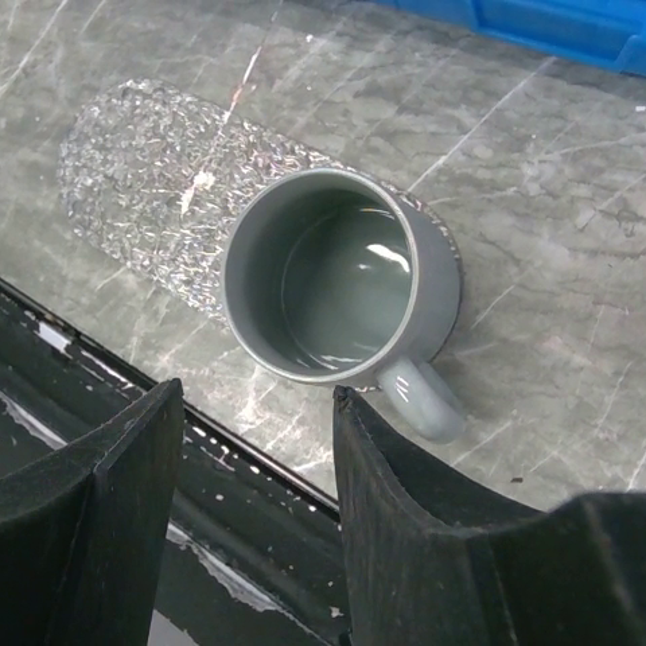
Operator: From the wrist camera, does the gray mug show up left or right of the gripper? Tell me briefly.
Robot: Right, as far as I can tell.
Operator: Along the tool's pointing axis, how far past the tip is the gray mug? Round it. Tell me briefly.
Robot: I'd say 6 inches.
